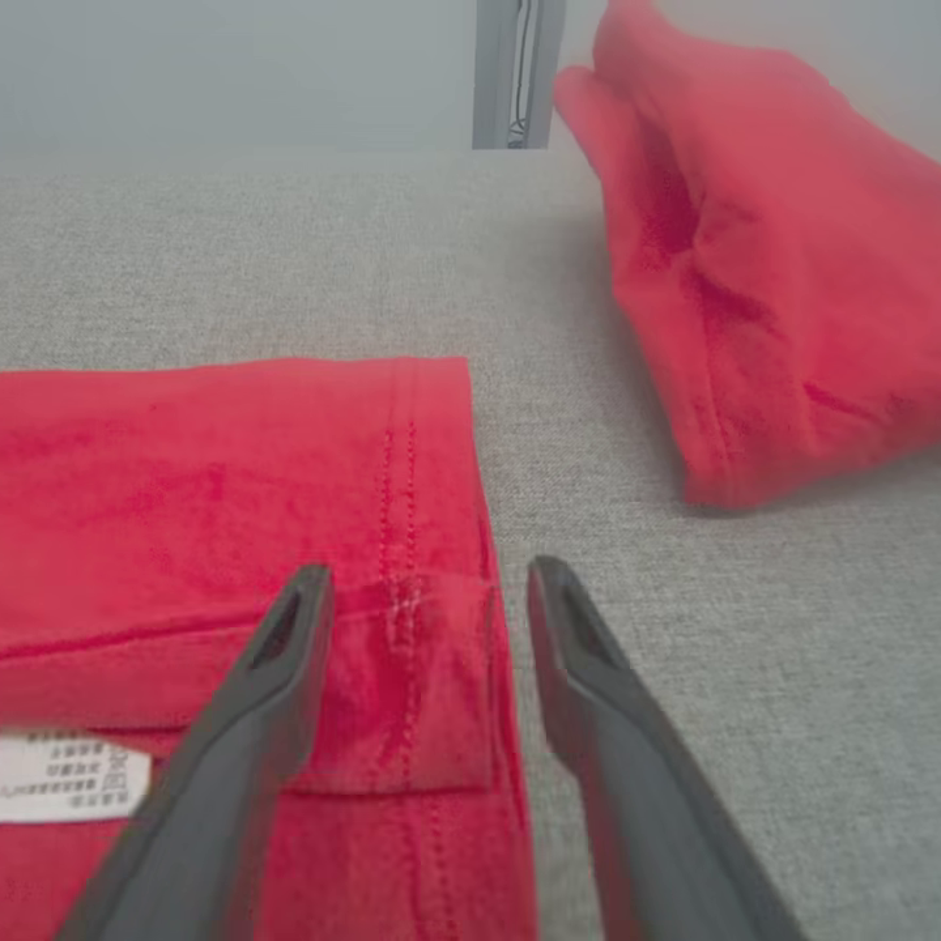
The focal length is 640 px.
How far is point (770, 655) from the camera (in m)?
0.128
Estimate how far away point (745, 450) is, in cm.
13.4
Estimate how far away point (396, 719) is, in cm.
9.8
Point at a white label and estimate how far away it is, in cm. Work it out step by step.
Location: (63, 775)
Endpoints: (60, 735), (60, 822)
Apparent size = 822 − 735 = 87 px
True size ≈ 1.3 cm
Distance from the camera = focal length × true size ÷ apparent size = 640 × 1.3 ÷ 87 = 9.6 cm
